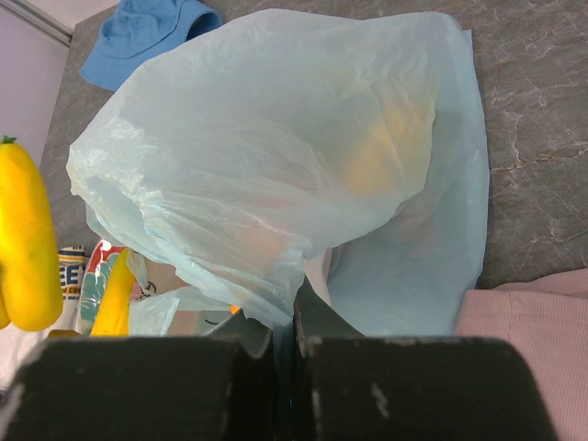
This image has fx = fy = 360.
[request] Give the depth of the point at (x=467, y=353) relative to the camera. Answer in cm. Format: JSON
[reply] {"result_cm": 3}
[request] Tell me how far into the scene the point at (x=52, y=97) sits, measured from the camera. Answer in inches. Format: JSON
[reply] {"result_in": 30}
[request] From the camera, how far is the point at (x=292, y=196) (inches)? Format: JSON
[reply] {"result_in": 6}
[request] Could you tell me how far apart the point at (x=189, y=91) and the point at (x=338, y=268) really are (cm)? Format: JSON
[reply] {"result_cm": 20}
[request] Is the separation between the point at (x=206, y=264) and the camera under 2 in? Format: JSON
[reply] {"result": false}
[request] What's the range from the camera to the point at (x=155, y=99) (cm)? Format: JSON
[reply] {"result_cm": 16}
